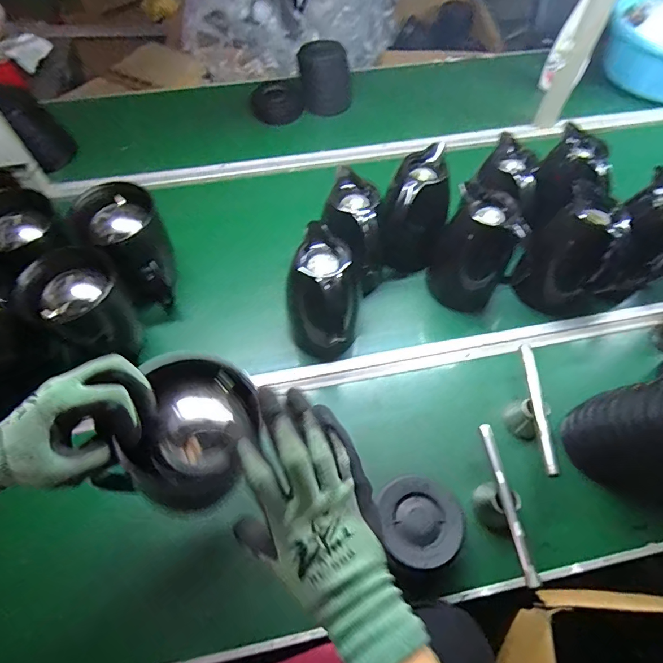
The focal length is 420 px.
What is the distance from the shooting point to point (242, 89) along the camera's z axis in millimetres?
1120

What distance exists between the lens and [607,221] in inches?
25.53

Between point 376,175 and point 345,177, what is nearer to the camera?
point 345,177

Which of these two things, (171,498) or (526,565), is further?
(526,565)

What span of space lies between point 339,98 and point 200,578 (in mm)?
1072

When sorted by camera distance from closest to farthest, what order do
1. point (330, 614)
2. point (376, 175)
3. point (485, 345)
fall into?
point (330, 614)
point (485, 345)
point (376, 175)

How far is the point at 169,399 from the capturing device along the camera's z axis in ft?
1.336

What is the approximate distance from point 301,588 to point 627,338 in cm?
74.4

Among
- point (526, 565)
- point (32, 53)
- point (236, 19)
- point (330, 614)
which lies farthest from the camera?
point (236, 19)

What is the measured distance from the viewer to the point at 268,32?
1.540 metres

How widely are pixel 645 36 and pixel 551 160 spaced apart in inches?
28.38

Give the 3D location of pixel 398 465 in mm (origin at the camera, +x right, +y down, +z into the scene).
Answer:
(106, 210, 652)

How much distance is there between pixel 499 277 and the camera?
2.396 feet

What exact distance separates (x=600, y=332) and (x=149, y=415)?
29.59 inches

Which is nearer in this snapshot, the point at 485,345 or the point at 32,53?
the point at 485,345

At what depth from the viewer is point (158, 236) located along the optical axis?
669mm

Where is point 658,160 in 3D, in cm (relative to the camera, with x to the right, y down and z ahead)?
(73.2, -38.4, 93.3)

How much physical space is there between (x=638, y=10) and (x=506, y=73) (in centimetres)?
35.3

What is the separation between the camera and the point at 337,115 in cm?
108.7

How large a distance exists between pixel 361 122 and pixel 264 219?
0.412 meters

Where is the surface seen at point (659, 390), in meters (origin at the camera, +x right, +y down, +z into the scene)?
(0.411, 0.074, 0.522)

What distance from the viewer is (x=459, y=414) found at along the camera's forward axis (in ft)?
2.288

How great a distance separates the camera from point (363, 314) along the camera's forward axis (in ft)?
2.621
